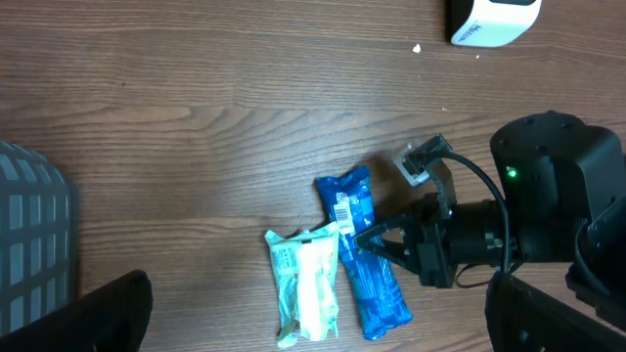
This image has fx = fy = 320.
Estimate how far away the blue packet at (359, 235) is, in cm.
36.1
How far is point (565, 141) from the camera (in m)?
0.209
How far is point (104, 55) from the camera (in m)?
0.336
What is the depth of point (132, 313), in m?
0.086
